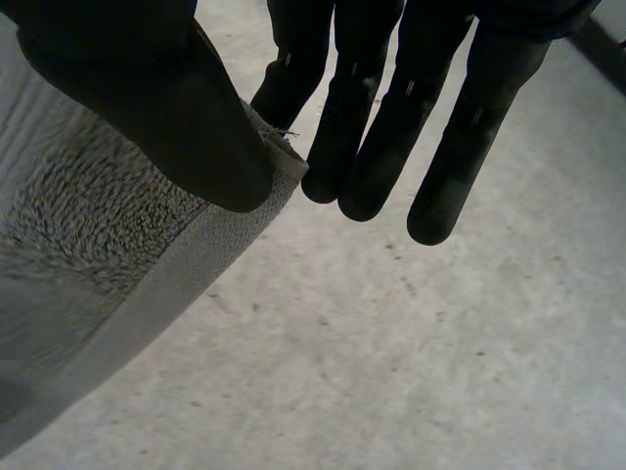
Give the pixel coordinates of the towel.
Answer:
(88, 245)

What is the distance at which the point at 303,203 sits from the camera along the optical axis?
587mm
